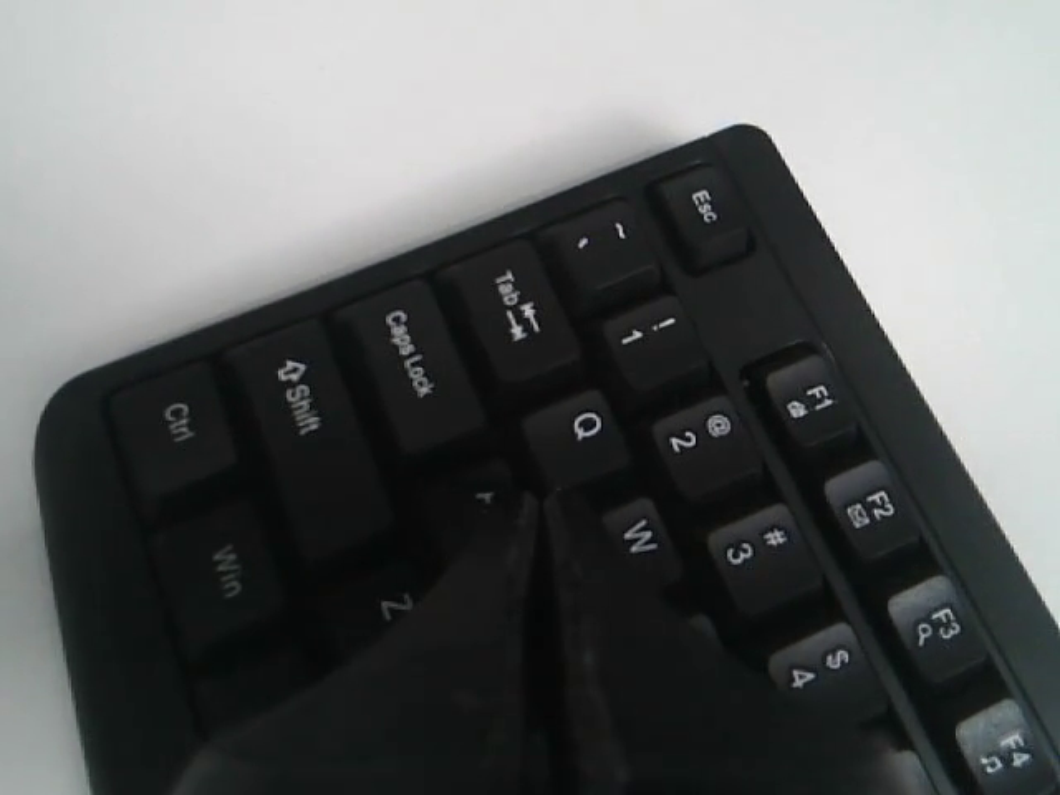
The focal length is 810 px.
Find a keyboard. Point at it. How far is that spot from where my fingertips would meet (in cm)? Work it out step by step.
Where the fingertips would meet: pixel (539, 594), depth ≈ 12.0 cm
Keyboard: pixel (653, 340), depth ≈ 13.5 cm
Ahead = object depth − fingertip depth = 13.5 − 12.0 = 1.5 cm
Right of the fingertips ≈ 1.9 cm
Down from the fingertips ≈ -3.8 cm
Total distance = √(ahead² + right² + down²) = √(1.5² + 1.9² + (-3.8)²) = 4.5 cm
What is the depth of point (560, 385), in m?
0.133
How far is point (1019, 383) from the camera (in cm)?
15.7
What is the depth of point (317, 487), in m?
0.126
